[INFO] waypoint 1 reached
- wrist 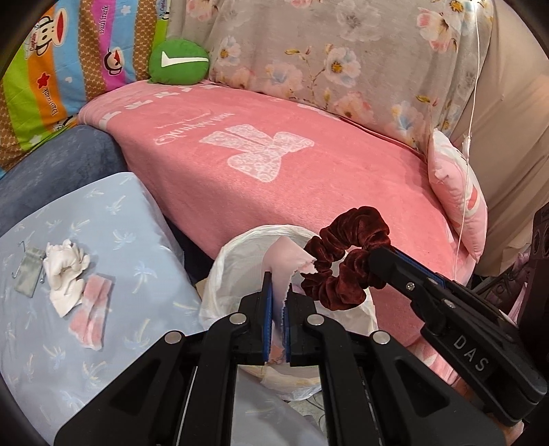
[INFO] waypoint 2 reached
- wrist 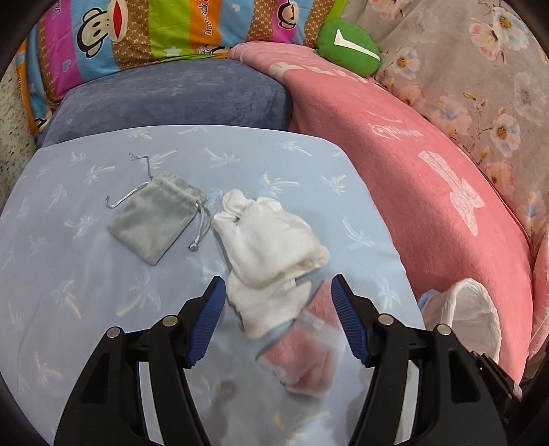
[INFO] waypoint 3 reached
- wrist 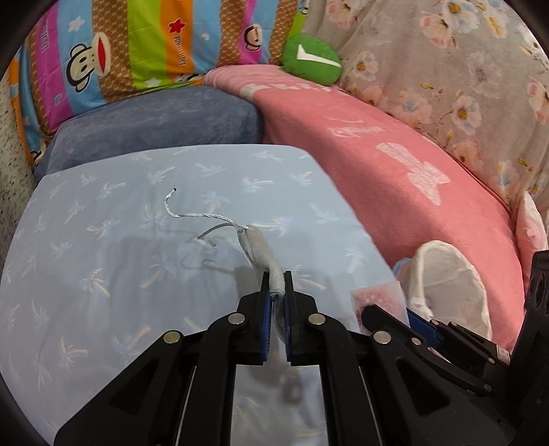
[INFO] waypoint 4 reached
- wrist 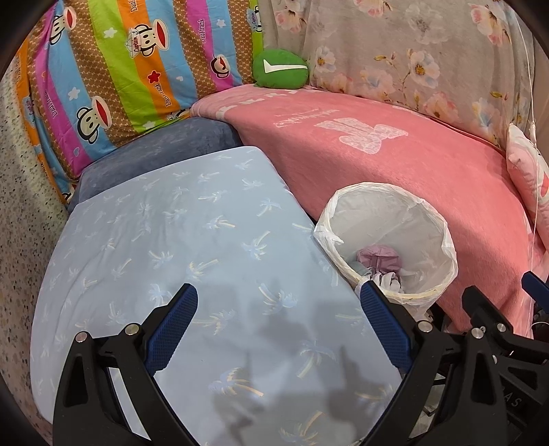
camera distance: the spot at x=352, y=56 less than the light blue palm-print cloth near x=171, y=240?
no
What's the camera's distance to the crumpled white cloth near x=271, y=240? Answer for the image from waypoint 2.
Roughly 15.5 cm from the viewpoint.
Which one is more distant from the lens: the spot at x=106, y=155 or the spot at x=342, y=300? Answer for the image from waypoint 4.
The spot at x=106, y=155 is farther.
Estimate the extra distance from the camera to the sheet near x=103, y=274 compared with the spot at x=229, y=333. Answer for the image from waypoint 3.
by 11.0 cm
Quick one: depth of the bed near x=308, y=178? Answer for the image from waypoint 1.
The depth is 42.9 cm.
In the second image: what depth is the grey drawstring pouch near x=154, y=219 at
It's 18.9 cm away.
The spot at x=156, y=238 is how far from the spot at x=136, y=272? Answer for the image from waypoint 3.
That's roughly 5.1 cm.
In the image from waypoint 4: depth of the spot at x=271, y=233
Approximately 32.9 cm.
